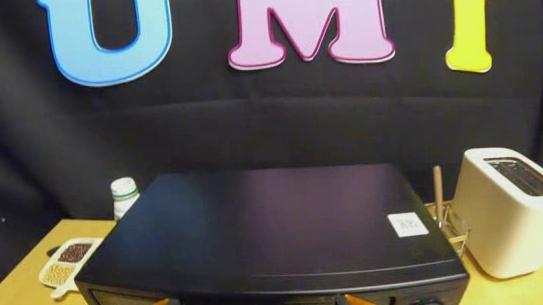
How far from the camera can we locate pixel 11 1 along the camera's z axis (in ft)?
1.69

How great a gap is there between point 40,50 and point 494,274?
0.99 metres

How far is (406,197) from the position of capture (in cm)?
29.5

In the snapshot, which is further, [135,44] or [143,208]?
[135,44]

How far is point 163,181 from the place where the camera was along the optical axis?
36.6 cm

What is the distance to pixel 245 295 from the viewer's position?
190 millimetres

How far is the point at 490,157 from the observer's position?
0.46 m

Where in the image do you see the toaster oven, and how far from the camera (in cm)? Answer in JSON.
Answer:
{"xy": [273, 245], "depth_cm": 24.0}

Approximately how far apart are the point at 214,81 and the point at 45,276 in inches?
21.06

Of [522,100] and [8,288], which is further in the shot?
[522,100]

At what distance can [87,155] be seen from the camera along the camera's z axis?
68.0 cm

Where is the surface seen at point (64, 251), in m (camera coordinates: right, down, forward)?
(-0.375, 0.202, 0.484)

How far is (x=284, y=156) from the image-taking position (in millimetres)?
713

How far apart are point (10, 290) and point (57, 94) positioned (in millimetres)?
490

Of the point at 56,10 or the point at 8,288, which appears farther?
the point at 56,10

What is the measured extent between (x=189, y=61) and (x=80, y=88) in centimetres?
25.8

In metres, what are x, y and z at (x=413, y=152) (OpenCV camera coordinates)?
(0.337, -0.003, 0.731)

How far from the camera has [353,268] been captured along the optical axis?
0.20 m
